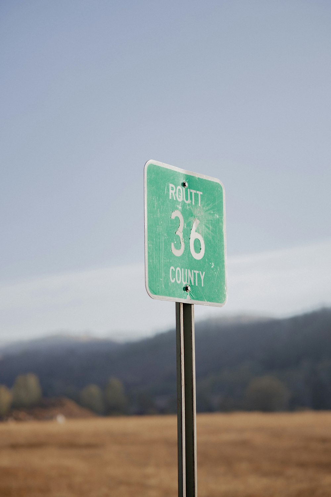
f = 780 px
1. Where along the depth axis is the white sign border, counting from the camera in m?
2.48 metres from the camera.
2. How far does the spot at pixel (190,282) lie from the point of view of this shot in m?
The camera is 2.62 metres from the spot at pixel (190,282).
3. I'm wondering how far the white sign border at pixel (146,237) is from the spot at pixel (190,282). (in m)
The distance is about 0.25 metres.
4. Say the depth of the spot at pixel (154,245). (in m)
About 2.51 metres.
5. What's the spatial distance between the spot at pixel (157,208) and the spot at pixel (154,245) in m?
~0.13 metres
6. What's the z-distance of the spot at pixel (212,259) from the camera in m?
Its depth is about 2.73 metres.
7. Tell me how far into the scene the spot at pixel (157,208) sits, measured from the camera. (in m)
The spot at pixel (157,208) sits about 2.55 metres away.
